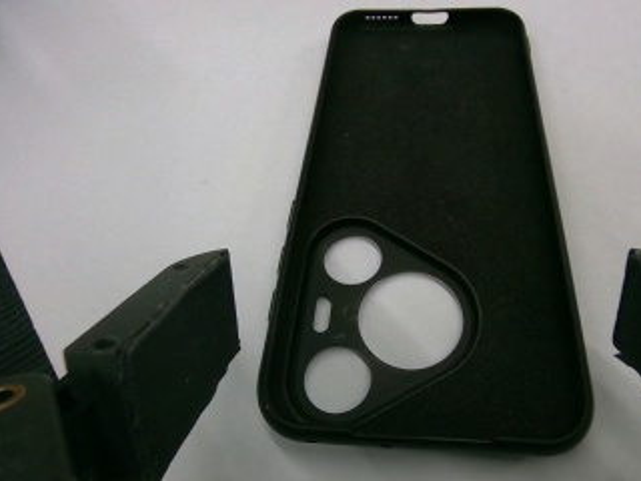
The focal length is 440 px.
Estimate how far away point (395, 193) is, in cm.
14.6
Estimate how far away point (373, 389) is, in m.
0.11
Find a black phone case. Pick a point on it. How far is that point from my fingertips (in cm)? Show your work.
Where the fingertips would meet: at (421, 265), depth ≈ 11.2 cm
Black phone case: at (425, 177), depth ≈ 14.8 cm
Forward = object depth - fingertip depth = 14.8 - 11.2 = 3.6 cm
Right of the fingertips ≈ 0.4 cm
Down from the fingertips ≈ -2.8 cm
Distance = sqrt(forward^2 + right^2 + down^2) = sqrt(3.6^2 + 0.4^2 + (-2.8)^2) = 4.6 cm
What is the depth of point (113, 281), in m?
0.14
